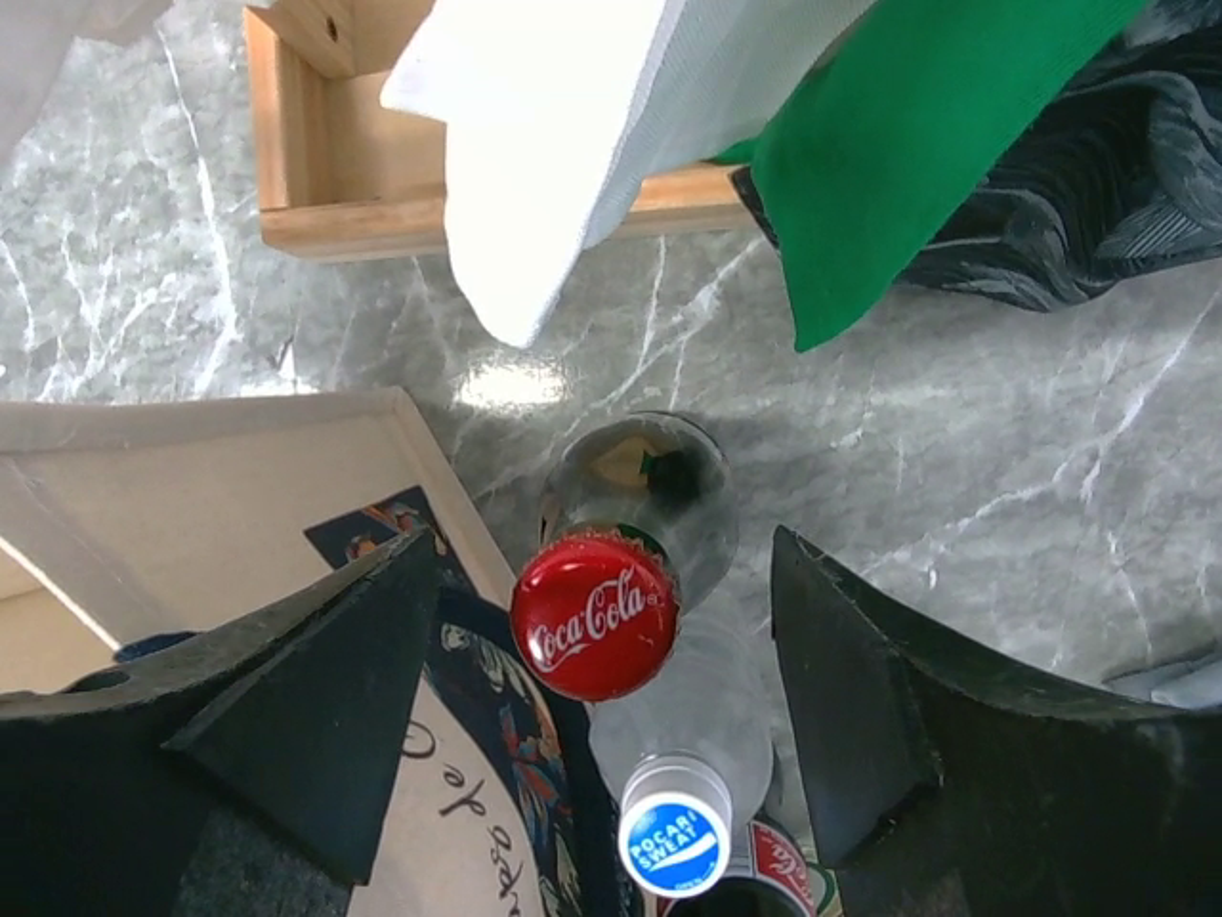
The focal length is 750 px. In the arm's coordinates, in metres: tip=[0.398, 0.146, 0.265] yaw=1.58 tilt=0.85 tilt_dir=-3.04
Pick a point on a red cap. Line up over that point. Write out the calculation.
Red cap: pixel (596, 602)
Spot straight below the gripper: (598, 547)
Error right in the picture: about 0.005 m
Error up in the picture: about -0.004 m
Picture right, in the arm's axes = (cos(yaw), sin(yaw)) = (cos(1.58), sin(1.58)) = (-0.009, 1.000)
Picture up, in the arm's axes = (-sin(yaw), cos(yaw)) = (-1.000, -0.009)
Move = error right * picture right + error up * picture up = 0.005 * (-0.009, 1.000) + (-0.004) * (-1.000, -0.009) = (0.004, 0.005) m
Goal = tip + move = (0.398, 0.146) + (0.004, 0.005) = (0.402, 0.151) m
Length of the move = sqrt(0.004^2 + 0.005^2) = 0.006 m
Already lined up (within 0.02 m)? 0.006 < 0.02, so yes
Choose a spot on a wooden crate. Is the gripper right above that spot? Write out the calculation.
Wooden crate: pixel (350, 170)
Spot straight below the gripper: (598, 547)
Error right in the picture: about -0.171 m
Error up in the picture: about 0.162 m
Picture right, in the arm's axes = (cos(yaw), sin(yaw)) = (cos(1.58), sin(1.58)) = (-0.009, 1.000)
Picture up, in the arm's axes = (-sin(yaw), cos(yaw)) = (-1.000, -0.009)
Move = error right * picture right + error up * picture up = -0.171 * (-0.009, 1.000) + 0.162 * (-1.000, -0.009) = (-0.160, -0.172) m
Goal = tip + move = (0.398, 0.146) + (-0.160, -0.172) = (0.238, -0.026) m
Length of the move = sqrt((-0.160)^2 + (-0.172)^2) = 0.235 m
Lined up (within 0.02 m)? 0.235 >= 0.02, so no
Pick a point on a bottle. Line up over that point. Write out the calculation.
Bottle: pixel (680, 746)
Spot straight below the gripper: (598, 547)
Error right in the picture: about 0.013 m
Error up in the picture: about -0.070 m
Picture right, in the arm's axes = (cos(yaw), sin(yaw)) = (cos(1.58), sin(1.58)) = (-0.009, 1.000)
Picture up, in the arm's axes = (-sin(yaw), cos(yaw)) = (-1.000, -0.009)
Move = error right * picture right + error up * picture up = 0.013 * (-0.009, 1.000) + (-0.070) * (-1.000, -0.009) = (0.070, 0.014) m
Goal = tip + move = (0.398, 0.146) + (0.070, 0.014) = (0.468, 0.160) m
Length of the move = sqrt(0.070^2 + 0.014^2) = 0.071 m
Already lined up (within 0.02 m)? 0.071 >= 0.02, so no
